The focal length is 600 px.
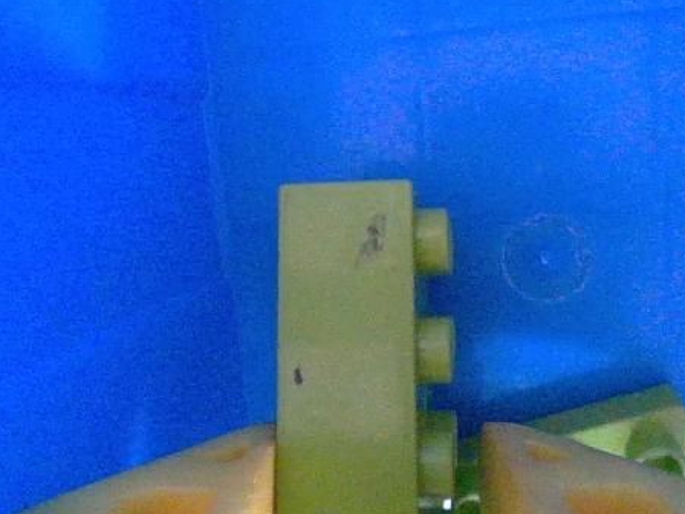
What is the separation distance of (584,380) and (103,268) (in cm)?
8.6

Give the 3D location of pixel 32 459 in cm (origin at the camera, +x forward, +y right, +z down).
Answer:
(7.9, -3.9, 2.5)

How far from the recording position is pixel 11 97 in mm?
78

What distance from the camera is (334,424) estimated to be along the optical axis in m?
0.08

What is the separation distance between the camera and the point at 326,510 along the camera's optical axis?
3.19 inches

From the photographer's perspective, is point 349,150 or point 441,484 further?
point 349,150

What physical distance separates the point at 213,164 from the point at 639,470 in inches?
3.47

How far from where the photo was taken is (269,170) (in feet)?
0.39

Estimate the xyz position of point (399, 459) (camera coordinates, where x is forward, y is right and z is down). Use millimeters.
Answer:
(80, 8, 27)

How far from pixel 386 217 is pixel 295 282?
0.051 ft

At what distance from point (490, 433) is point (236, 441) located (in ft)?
0.12

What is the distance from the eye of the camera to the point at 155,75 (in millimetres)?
103

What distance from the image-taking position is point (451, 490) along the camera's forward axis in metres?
0.09

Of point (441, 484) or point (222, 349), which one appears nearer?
point (441, 484)

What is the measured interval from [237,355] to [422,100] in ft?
0.20

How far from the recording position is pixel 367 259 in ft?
0.28

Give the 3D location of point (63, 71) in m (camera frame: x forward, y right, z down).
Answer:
(0.085, -0.039, -0.026)

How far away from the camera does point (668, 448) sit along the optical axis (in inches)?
4.06

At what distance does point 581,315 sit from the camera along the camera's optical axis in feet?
0.36

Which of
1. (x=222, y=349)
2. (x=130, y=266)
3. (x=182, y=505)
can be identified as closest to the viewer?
(x=182, y=505)

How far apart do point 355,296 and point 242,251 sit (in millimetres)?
44

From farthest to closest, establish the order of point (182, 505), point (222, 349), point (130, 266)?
point (222, 349), point (130, 266), point (182, 505)
